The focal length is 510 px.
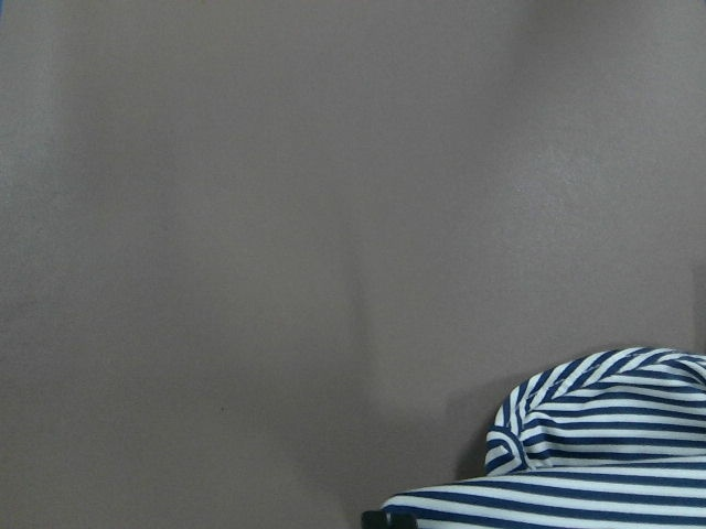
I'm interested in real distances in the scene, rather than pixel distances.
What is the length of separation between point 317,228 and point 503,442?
0.125m

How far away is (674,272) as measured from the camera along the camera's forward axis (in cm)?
23.3

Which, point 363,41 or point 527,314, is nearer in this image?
point 527,314

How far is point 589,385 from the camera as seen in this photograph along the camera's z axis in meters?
0.214

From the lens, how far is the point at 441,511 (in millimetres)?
170

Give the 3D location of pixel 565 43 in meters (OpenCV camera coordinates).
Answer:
(0.111, -0.118, 0.269)

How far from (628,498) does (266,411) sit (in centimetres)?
14.1

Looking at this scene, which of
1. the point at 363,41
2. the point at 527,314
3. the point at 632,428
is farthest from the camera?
the point at 363,41

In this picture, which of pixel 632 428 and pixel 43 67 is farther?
pixel 43 67

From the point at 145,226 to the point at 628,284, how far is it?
228mm

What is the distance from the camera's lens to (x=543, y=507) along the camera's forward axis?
17.2 cm

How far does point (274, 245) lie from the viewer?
245mm

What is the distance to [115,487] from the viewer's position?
0.218m

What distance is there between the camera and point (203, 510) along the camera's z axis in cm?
21.4

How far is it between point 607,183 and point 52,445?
28.1 centimetres

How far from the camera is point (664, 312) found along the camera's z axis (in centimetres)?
22.8

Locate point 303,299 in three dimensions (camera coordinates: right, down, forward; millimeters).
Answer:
(-23, 15, 237)

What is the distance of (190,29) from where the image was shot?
28.2 centimetres

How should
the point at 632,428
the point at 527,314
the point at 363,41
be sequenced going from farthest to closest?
the point at 363,41 > the point at 527,314 > the point at 632,428

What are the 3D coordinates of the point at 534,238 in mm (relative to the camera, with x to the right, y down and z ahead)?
(85, -14, 240)

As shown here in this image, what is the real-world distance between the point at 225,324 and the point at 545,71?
205mm

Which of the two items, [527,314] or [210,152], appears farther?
[210,152]

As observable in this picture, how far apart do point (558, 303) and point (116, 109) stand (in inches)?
9.52
